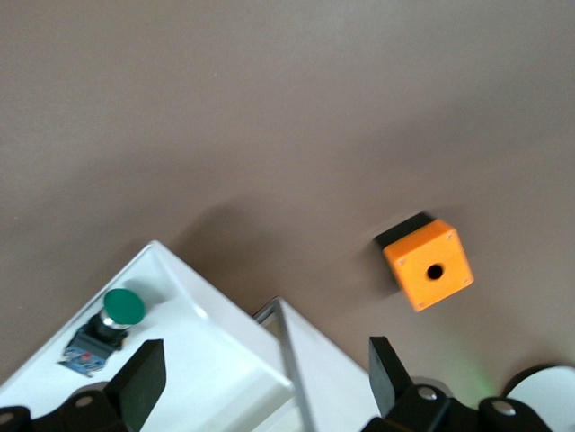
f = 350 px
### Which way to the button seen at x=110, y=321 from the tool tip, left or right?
left

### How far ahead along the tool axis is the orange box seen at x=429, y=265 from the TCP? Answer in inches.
about 8.3 in

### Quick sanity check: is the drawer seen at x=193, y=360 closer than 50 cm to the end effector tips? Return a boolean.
true

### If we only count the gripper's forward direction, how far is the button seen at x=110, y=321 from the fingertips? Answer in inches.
about 4.7 in

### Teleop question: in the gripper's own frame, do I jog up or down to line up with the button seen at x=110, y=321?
down

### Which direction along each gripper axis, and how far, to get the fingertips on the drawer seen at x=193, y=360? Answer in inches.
left by 3.3 in, down by 4.2 in, forward by 7.0 in

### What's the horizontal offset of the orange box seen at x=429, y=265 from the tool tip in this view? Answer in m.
right by 0.165 m

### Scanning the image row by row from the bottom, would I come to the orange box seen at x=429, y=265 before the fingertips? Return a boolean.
false

